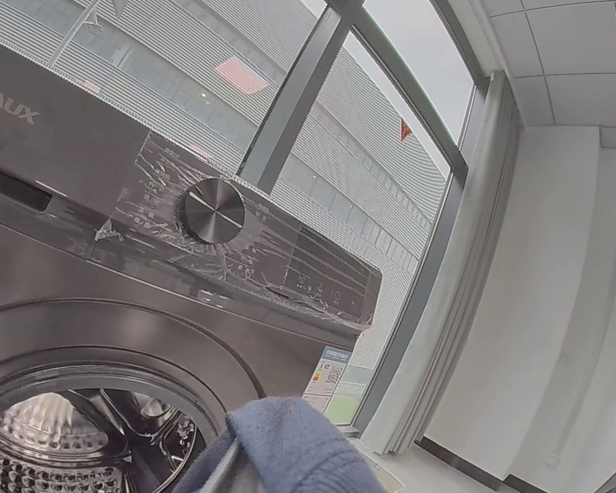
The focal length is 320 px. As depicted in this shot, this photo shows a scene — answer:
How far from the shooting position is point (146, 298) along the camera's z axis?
254 millimetres

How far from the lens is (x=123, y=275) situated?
0.779 ft

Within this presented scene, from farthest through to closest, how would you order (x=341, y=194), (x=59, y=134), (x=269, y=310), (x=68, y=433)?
(x=341, y=194) > (x=68, y=433) > (x=269, y=310) > (x=59, y=134)

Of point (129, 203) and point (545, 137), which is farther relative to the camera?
point (545, 137)

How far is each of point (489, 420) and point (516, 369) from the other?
406 millimetres

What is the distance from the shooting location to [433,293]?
6.367 feet

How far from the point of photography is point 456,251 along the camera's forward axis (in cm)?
195.3

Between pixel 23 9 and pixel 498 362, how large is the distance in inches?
120.89

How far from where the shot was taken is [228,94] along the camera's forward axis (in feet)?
3.570

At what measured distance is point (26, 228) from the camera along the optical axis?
18.3 cm

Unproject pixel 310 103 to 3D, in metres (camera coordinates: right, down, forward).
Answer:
(0.014, -0.530, 1.125)

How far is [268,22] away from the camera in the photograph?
3.697 ft

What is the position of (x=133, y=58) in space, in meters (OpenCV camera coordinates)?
(-0.546, -0.609, 0.835)

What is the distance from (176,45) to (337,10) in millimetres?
734

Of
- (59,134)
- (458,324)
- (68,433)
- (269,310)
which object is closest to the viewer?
(59,134)

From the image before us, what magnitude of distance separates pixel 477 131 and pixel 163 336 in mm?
2548

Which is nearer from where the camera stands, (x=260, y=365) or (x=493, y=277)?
(x=260, y=365)

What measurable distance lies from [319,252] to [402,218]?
5.326ft

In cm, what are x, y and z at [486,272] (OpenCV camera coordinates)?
(137.1, 19.7, 228.3)

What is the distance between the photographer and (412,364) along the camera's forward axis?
72.20 inches

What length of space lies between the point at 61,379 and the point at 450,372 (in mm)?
2476

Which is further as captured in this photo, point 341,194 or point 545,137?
point 545,137

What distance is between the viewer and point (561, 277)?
1.992 metres
